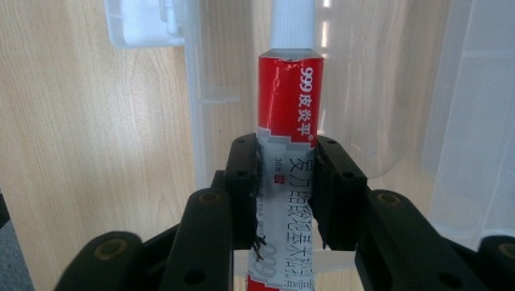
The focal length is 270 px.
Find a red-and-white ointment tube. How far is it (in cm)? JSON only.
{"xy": [290, 63], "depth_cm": 8.1}
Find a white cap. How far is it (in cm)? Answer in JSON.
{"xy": [298, 36], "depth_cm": 8.7}
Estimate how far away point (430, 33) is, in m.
0.225
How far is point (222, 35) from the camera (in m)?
0.205
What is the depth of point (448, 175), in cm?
27.0
